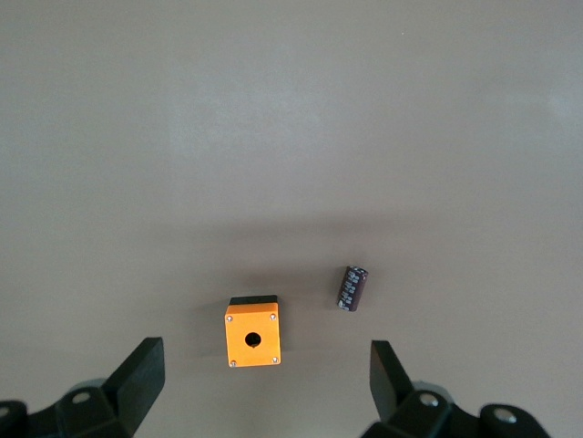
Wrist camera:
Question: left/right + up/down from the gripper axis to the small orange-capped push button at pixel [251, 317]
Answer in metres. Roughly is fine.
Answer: Left by 0.04 metres; down by 0.11 metres

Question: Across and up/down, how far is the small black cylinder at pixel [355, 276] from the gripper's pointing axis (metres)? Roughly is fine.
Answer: Right by 0.10 metres; down by 0.06 metres

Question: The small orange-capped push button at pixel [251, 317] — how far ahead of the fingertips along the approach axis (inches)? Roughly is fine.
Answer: 12 inches

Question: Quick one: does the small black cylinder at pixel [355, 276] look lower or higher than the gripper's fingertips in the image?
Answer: Higher

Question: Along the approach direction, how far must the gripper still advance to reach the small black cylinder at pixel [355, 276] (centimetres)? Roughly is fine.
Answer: 34 centimetres

